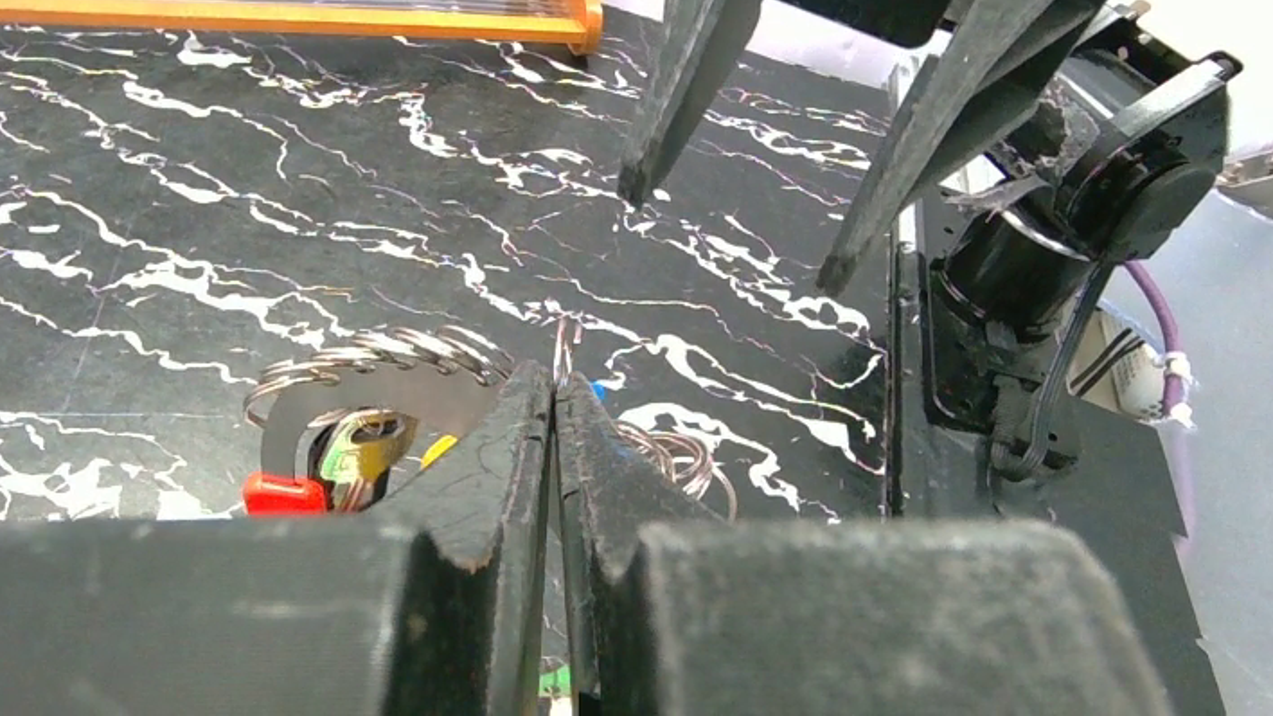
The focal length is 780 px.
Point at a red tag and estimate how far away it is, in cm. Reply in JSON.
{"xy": [279, 495], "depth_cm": 16.5}
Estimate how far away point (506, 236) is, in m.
0.391
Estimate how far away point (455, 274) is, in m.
0.365
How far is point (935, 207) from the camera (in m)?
0.473
